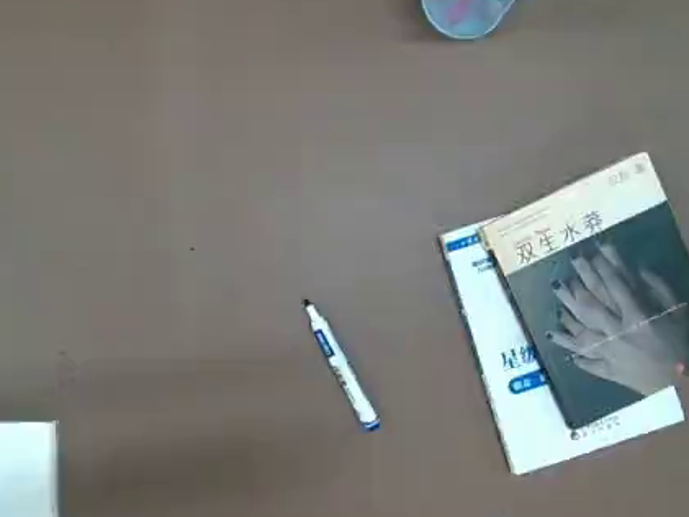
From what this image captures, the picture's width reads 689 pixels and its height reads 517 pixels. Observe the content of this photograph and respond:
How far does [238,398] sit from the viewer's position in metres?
0.59

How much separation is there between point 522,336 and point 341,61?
30.9 cm

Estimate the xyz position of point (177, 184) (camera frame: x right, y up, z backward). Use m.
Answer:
(-0.156, 0.069, -0.594)

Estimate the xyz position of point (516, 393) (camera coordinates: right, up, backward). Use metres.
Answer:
(0.162, -0.128, -0.595)

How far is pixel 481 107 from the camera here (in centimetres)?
61.4

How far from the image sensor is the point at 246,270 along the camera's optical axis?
594 millimetres

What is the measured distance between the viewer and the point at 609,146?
0.62m

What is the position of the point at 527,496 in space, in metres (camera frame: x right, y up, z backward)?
(0.177, -0.230, -0.598)

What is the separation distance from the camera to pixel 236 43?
23.77 inches

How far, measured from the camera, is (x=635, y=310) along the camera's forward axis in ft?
1.93

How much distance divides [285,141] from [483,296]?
9.27 inches

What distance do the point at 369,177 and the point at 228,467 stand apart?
0.30 m

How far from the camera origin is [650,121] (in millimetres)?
623

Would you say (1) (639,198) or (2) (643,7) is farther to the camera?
(2) (643,7)

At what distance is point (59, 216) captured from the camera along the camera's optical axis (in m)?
0.59

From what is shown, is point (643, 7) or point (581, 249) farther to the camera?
point (643, 7)

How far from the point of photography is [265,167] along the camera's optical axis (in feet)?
1.97

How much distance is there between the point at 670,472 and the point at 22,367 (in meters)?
0.63

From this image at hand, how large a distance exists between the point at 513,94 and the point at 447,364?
264 mm

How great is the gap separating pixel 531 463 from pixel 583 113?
338 millimetres
